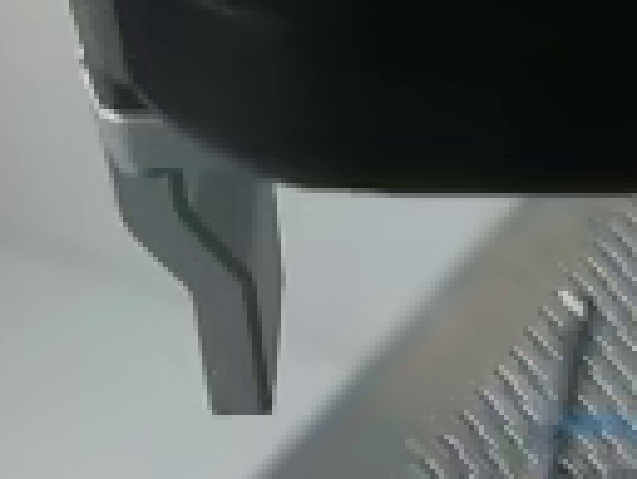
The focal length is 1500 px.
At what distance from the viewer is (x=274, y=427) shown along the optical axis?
1.722m

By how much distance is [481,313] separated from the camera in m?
0.749

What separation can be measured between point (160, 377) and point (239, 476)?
203 millimetres

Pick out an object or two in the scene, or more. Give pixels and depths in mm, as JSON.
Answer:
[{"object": "upright post", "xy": [545, 466], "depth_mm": 514}]

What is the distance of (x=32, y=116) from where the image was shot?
6.216 feet

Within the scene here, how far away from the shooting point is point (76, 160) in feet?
6.211

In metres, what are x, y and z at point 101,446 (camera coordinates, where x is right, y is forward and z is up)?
(-0.240, 1.676, -0.230)

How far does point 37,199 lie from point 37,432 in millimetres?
377

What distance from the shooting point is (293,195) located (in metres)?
1.750

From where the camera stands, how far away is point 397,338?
2.381 feet

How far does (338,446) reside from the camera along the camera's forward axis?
2.148 feet

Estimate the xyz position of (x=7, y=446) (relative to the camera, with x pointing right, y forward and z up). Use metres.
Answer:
(-0.340, 1.670, -0.229)

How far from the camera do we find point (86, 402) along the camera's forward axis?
5.706ft

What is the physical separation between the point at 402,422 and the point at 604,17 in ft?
1.948
